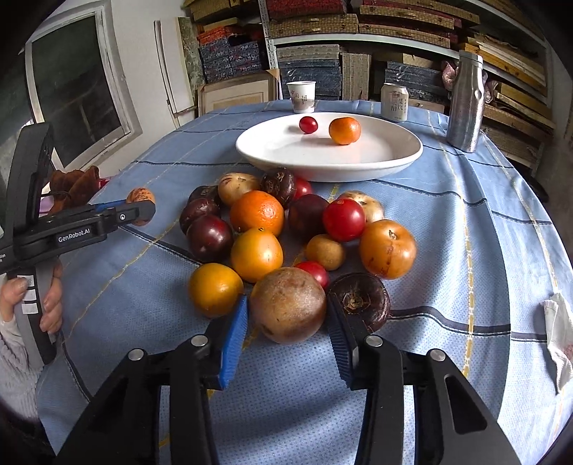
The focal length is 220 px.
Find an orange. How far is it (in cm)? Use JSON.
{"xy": [255, 209], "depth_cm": 16.8}
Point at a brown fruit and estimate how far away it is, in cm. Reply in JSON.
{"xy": [287, 302], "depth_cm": 10.6}
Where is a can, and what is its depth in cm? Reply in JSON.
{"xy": [393, 96], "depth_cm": 35.9}
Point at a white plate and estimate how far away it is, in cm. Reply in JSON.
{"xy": [385, 149], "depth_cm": 28.1}
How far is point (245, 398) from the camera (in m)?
0.10
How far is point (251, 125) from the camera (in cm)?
45.5
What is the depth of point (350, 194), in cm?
18.0
